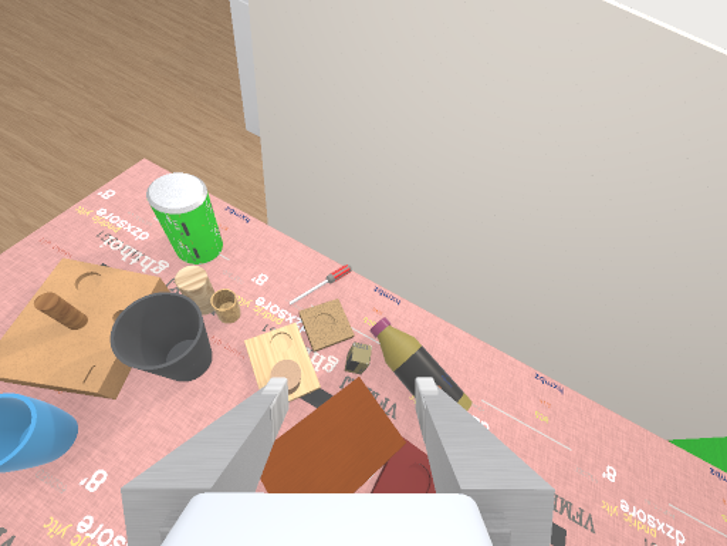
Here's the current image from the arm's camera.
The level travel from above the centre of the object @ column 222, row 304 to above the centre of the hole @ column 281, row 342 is 86 millimeters.
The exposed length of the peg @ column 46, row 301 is 56 millimeters.
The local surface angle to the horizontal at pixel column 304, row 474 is 0 deg.
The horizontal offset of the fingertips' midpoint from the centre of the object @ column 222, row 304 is 196 millimeters.
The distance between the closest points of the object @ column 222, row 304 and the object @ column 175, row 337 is 27 millimeters.
